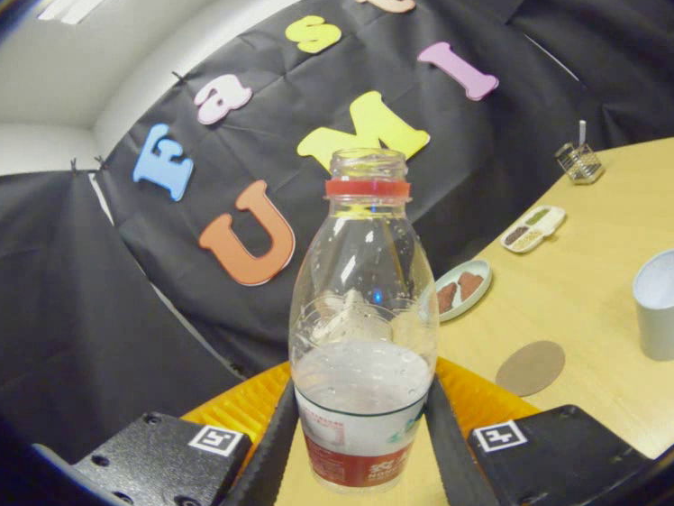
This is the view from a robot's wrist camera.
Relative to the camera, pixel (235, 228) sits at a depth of 37.2 in.
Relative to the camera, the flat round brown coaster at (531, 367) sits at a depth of 11.3 in.
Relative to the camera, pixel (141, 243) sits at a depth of 38.5 in.
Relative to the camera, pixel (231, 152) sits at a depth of 37.2 in.
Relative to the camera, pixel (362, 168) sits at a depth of 3.6 in.
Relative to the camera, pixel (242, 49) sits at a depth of 35.6 in.
